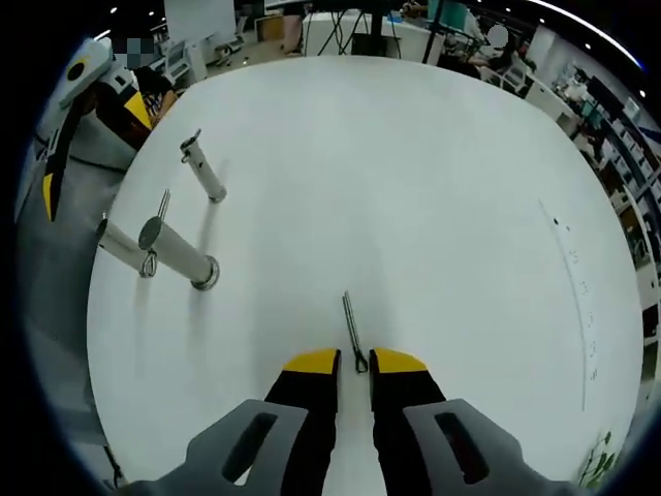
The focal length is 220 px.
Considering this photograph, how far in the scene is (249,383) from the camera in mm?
110

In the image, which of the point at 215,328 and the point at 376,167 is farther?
the point at 376,167

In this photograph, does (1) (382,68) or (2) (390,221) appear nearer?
(2) (390,221)

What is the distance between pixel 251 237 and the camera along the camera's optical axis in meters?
0.151

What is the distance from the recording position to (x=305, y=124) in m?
0.211

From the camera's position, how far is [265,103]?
235 mm

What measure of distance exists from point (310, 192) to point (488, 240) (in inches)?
6.12

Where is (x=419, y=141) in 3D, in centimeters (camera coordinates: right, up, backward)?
(8.4, 12.3, -20.8)

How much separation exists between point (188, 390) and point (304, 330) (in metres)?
0.100

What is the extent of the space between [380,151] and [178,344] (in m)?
0.239

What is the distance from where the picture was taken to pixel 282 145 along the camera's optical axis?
194 mm

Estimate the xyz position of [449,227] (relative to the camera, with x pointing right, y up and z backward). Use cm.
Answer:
(8.6, 2.1, -16.2)

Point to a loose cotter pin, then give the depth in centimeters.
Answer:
(352, 322), 13.0 centimeters

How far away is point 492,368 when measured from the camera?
0.117 m

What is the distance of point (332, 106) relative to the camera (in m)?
0.230

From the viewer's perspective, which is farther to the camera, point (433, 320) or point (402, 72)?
point (402, 72)

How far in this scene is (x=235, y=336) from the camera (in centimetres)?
12.2

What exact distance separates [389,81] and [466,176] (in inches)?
9.39
